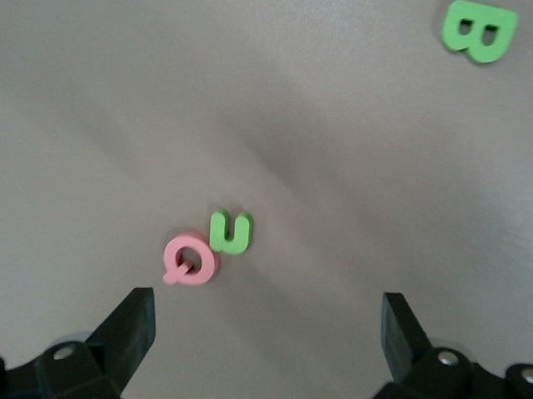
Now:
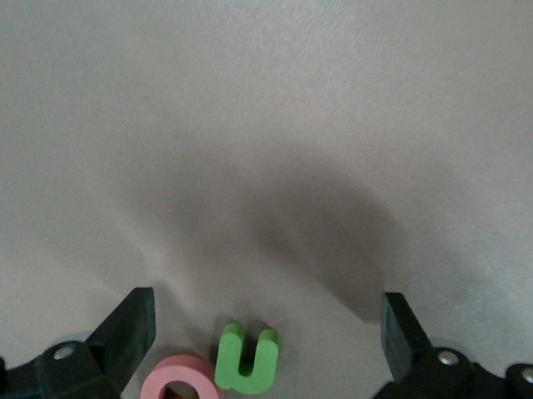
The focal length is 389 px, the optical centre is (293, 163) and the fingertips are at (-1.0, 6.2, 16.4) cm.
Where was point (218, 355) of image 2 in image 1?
[210, 229]
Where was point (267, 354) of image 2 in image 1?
[242, 227]
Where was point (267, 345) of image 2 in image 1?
[242, 220]
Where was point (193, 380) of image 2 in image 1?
[196, 246]
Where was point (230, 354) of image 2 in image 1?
[218, 228]
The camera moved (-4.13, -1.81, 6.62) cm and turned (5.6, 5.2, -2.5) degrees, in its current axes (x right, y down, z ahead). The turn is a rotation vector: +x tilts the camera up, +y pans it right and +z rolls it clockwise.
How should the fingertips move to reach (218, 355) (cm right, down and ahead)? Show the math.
Same point in image 1: (210, 229)
Lens distortion: small
Corrected for the turn = (210, 229) rotated by (-5.6, -5.2, 2.5) degrees = (166, 266)
Shift in y = 266 - 355 = -89 px
Pixels from centre = 266 - 163 = 103 px
Depth = (focal length * move down - pixels from centre * move ahead) / shift = (389 * (-1.81) - 103 * 6.62) / (-89) = (-704.09 - 681.86) / (-89) = -1385.95 / (-89) = 15.6 cm
Right of the camera = (x - centre x) * depth / focal length = (218 - 293) * 15.6 / 389 = -3.0 cm
Down from the camera = (y - centre y) * depth / focal length = (355 - 163) * 15.6 / 389 = 7.7 cm
Offset = (right, down, depth) - fingertips = (-3.0, 7.7, 15.6) - (-1.0, 6.2, 16.4) = (-2.0, 1.5, -0.8) cm
Between the fingers? maybe
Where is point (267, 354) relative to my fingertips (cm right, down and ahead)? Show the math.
Same point in image 1: (242, 227)
Lens distortion: small
Corrected for the turn = (242, 227) rotated by (-5.6, -5.2, 2.5) degrees = (200, 265)
Shift in y = 265 - 354 = -89 px
Pixels from centre = 265 - 163 = 102 px
Depth = (focal length * move down - pixels from centre * move ahead) / shift = (389 * (-1.81) - 102 * 6.62) / (-89) = (-704.09 - 675.24) / (-89) = -1379.33 / (-89) = 15.5 cm
Right of the camera = (x - centre x) * depth / focal length = (267 - 293) * 15.5 / 389 = -1.0 cm
Down from the camera = (y - centre y) * depth / focal length = (354 - 163) * 15.5 / 389 = 7.6 cm
Offset = (right, down, depth) - fingertips = (-1.0, 7.6, 15.5) - (-1.0, 6.2, 16.4) = (0.0, 1.4, -0.9) cm
Between the fingers? maybe
